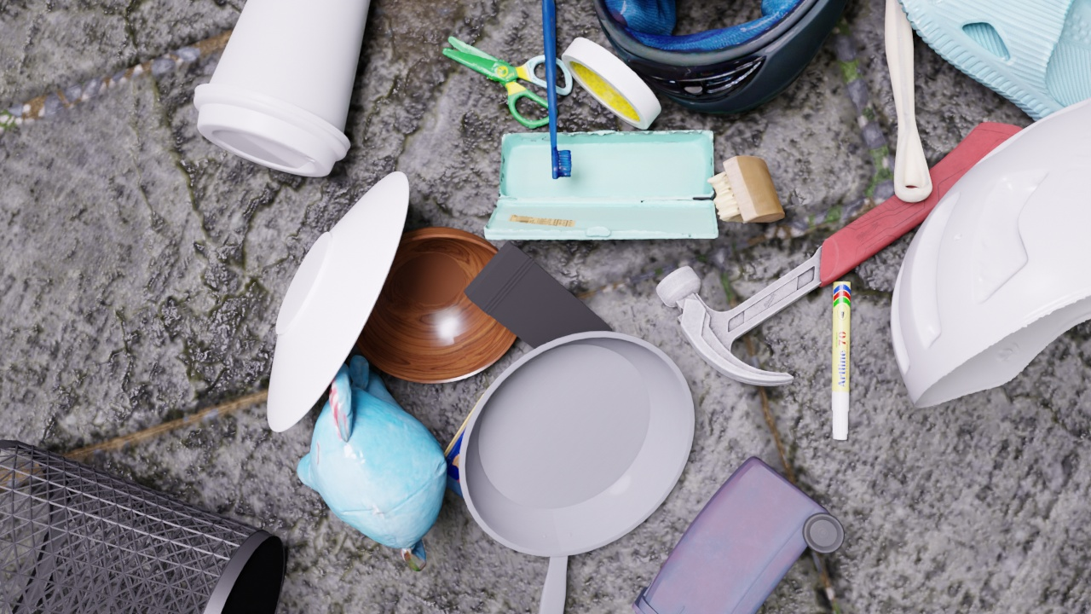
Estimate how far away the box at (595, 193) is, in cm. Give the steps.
Opposite edges: (484, 226), (717, 223)
Actual size across the view ≈ 19.7 cm
Size in pixels = sqrt((717 - 484)^2 + (226 - 223)^2) = 233 px
Focal length ≈ 780 px
Distance from the camera = focal length * actual size / size in pixels = 780 * 19.7 / 233 = 65.9 cm
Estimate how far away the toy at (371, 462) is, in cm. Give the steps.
Opposite edges: (355, 355), (420, 569)
Actual size across the view ≈ 18.0 cm
Size in pixels = sqrt((420 - 355)^2 + (569 - 355)^2) = 224 px
Distance from the camera = focal length * actual size / size in pixels = 780 * 18.0 / 224 = 62.7 cm
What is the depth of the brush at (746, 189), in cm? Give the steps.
Opposite edges: (713, 201), (780, 201)
Actual size across the view ≈ 5.4 cm
Size in pixels = 780 - 713 = 67 px
Distance from the camera = focal length * actual size / size in pixels = 780 * 5.4 / 67 = 62.9 cm
